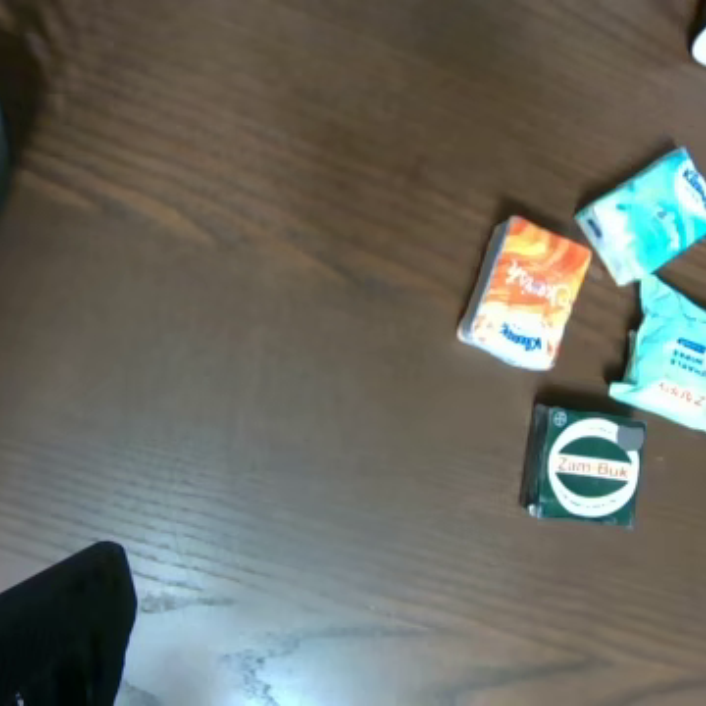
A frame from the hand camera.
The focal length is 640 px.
The sideways correction needed to align the end effector with the orange packet is 6cm to the right.
The lateral move that lines the hand up with the small teal pack at column 644, row 224 is 12cm to the right.
The forward distance from the fingertips along the gripper's pointing direction to the orange packet is 27cm.
